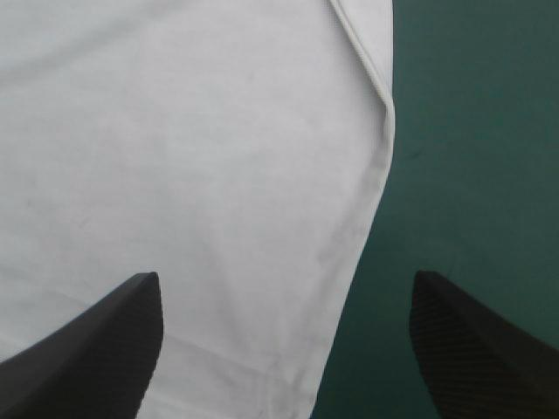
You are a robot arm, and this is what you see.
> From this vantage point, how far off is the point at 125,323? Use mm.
97 millimetres from the camera.
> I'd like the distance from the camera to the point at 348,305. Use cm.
Approximately 24.3 centimetres.
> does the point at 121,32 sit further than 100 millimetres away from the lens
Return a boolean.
True
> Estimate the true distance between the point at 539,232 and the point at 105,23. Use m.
0.271 metres or so.
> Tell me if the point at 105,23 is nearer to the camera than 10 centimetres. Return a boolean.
False
